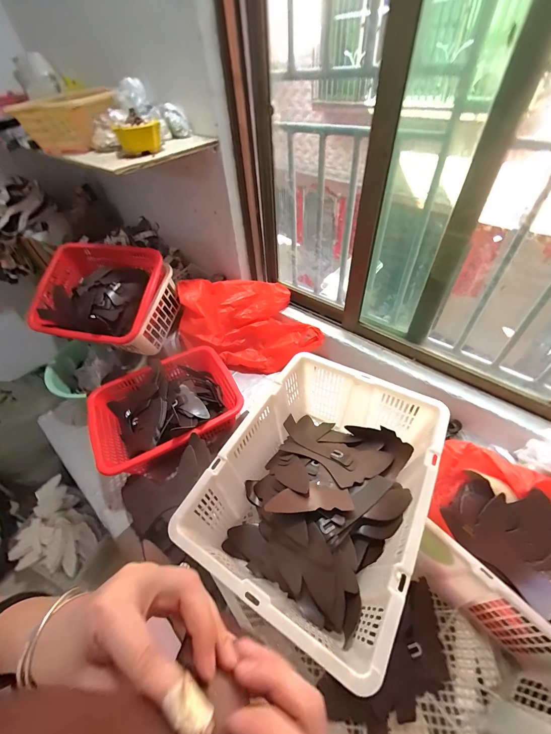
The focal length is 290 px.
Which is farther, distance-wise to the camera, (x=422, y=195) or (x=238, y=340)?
(x=238, y=340)

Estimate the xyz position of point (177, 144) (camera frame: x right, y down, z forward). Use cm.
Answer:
(-26.7, -60.7, 78.0)

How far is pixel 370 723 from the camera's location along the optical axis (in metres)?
0.471

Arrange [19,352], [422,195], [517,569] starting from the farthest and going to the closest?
1. [19,352]
2. [422,195]
3. [517,569]

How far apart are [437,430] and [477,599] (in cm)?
32.9

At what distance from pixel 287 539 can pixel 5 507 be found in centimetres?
167.4

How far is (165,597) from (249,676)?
0.237ft

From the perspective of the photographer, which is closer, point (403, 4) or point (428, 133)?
point (403, 4)

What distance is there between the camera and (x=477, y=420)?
78.1 cm

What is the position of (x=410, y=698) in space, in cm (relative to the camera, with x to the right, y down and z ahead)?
(22.8, 56.0, 48.4)

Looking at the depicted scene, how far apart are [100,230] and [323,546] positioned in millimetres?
1460

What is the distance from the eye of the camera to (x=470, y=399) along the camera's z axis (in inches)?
29.72

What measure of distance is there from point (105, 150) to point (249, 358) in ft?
2.248

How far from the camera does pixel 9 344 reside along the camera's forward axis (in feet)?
4.923

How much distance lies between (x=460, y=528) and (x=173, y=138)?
3.796 ft

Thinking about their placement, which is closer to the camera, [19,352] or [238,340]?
[238,340]

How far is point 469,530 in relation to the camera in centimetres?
56.4

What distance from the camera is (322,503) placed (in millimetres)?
460

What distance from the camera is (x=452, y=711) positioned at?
1.563 feet

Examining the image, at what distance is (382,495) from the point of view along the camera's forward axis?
0.481 metres

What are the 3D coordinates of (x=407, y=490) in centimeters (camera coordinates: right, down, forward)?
(21.0, 19.6, 45.6)

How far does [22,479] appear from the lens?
4.388ft

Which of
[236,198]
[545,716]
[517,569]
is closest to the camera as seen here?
[545,716]
